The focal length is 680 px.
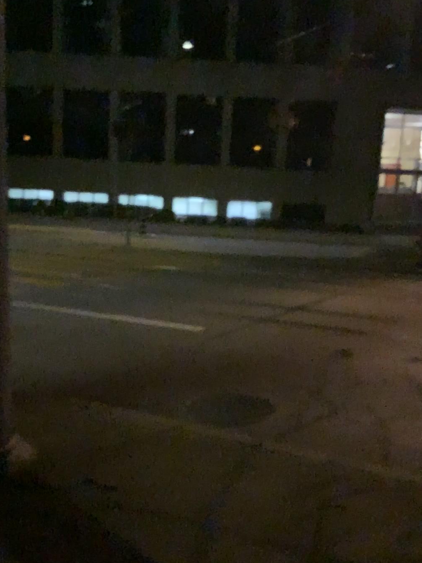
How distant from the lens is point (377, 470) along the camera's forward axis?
3.85 metres

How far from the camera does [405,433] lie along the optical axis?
470 cm

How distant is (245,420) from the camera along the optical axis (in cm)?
466

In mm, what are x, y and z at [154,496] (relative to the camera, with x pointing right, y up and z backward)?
(-274, -1041, -3227)

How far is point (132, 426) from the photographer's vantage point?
4356mm

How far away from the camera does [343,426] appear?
472 centimetres

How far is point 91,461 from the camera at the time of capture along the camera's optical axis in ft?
12.1

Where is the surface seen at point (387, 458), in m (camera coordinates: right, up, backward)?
(1.08, -1.09, -4.11)

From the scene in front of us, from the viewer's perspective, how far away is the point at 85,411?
465 centimetres

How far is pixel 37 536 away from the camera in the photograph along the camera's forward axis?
2.78 m

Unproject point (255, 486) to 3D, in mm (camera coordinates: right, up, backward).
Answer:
(226, -1052, -3420)

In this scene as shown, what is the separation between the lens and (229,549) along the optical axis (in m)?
2.71
